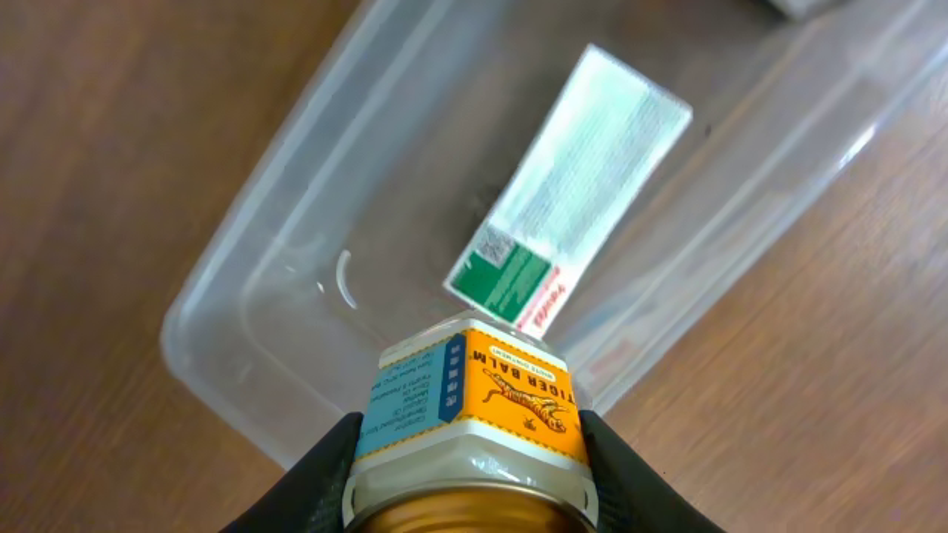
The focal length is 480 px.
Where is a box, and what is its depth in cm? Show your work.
Position in the image: (571, 184)
Edge pixels: (519, 166), (615, 224)
Size in the image = sqrt((615 - 519)^2 + (224 - 166)^2) = 112 px
Physical size ≈ 4.8 cm
Depth = focal length * physical size / size in the image = 480 * 4.8 / 112 = 20.6 cm
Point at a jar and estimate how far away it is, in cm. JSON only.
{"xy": [471, 400], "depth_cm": 7.5}
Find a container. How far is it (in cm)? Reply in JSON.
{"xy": [245, 333], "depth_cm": 18.9}
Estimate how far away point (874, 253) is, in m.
0.226
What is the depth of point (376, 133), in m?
0.244
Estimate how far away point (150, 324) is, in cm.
28.1
